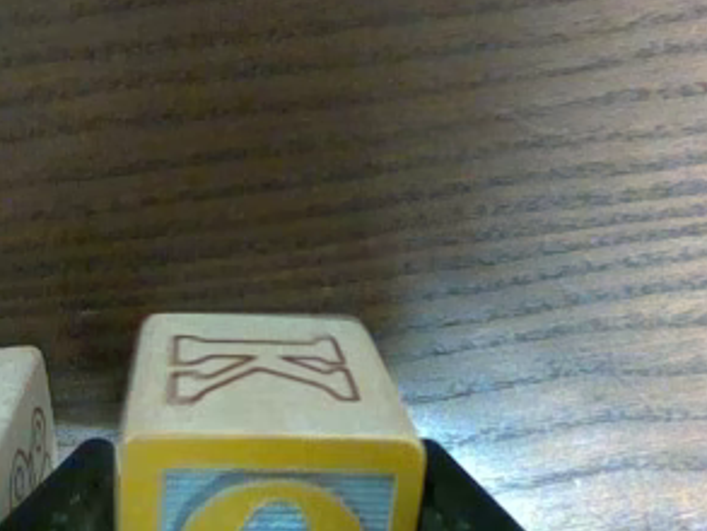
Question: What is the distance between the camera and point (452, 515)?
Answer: 7.7 cm

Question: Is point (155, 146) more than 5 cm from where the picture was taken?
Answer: Yes

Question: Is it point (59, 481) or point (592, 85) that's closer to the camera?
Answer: Point (59, 481)

